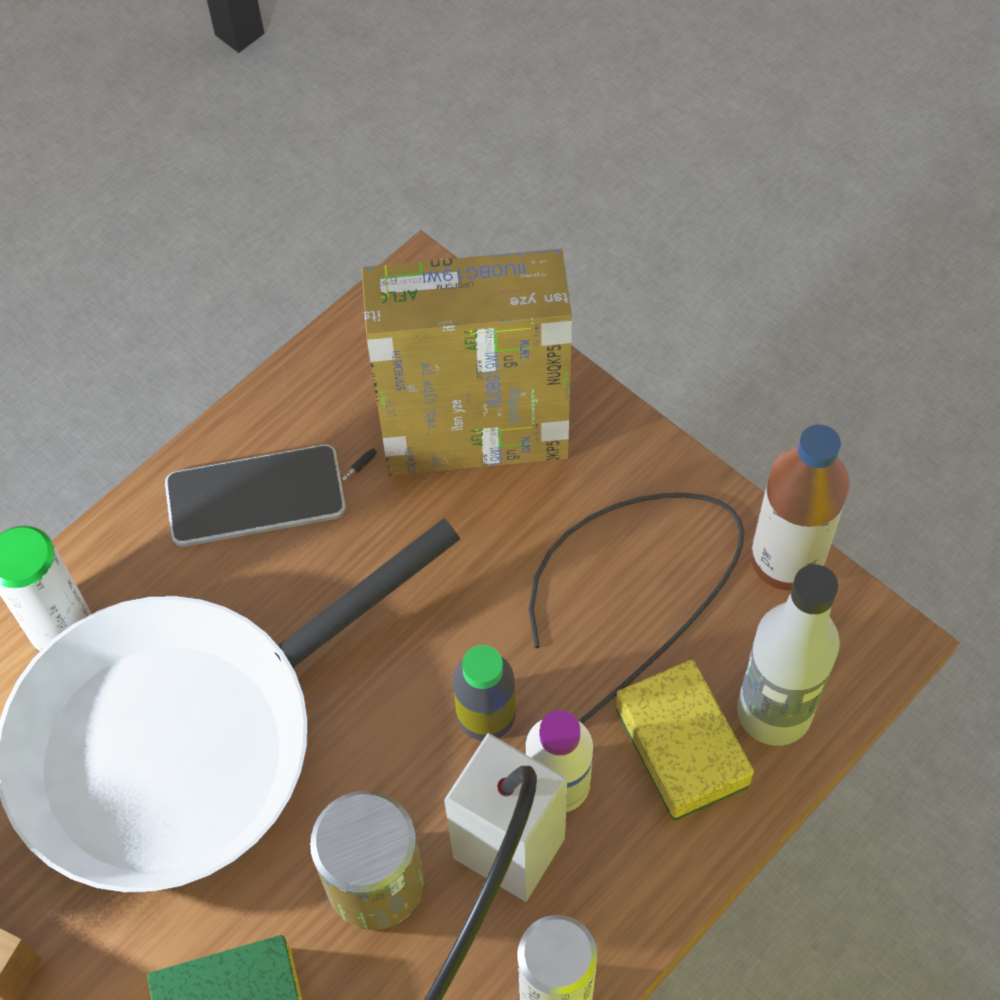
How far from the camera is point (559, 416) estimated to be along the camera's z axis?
1409 mm

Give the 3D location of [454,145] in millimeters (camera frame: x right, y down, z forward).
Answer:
(-68, -532, 2559)

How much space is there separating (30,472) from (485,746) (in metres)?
1.29

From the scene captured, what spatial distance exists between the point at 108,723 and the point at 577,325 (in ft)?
3.93

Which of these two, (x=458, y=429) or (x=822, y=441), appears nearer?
(x=822, y=441)

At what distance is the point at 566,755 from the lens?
1.24m

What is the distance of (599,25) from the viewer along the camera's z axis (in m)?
2.67

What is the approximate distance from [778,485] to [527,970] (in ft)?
1.35

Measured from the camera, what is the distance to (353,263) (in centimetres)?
245.9

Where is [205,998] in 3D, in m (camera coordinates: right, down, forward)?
(-0.211, 0.357, 1.222)

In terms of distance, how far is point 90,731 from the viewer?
135.8 centimetres

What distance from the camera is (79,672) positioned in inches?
54.04

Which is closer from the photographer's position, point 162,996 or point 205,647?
point 162,996

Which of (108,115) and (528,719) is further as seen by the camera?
(108,115)

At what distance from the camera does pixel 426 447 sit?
143.2 cm

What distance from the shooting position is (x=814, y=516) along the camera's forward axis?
129.4 cm

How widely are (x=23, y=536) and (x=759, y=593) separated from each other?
58.9 cm
